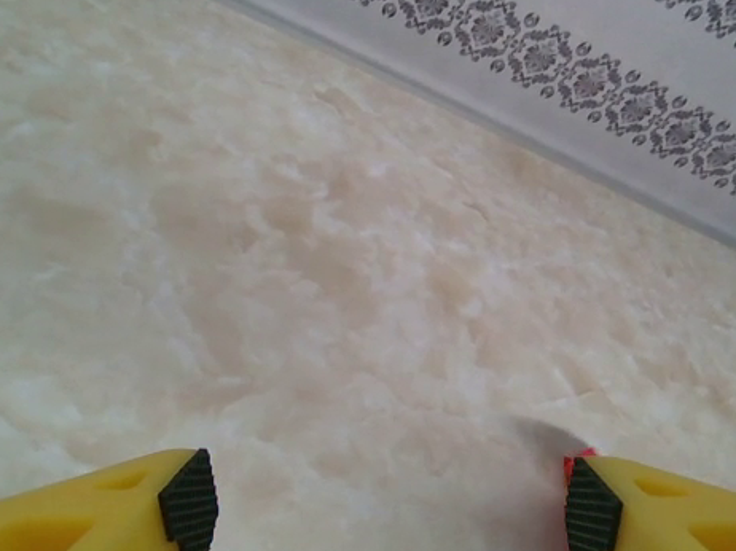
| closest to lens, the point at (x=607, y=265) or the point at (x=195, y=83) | the point at (x=195, y=83) |
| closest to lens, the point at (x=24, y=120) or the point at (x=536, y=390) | the point at (x=24, y=120) |
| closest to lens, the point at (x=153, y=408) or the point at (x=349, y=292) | the point at (x=153, y=408) |
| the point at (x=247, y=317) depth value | 0.397 m |
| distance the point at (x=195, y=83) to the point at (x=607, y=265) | 0.399 m |
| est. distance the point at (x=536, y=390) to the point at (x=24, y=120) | 0.397 m |
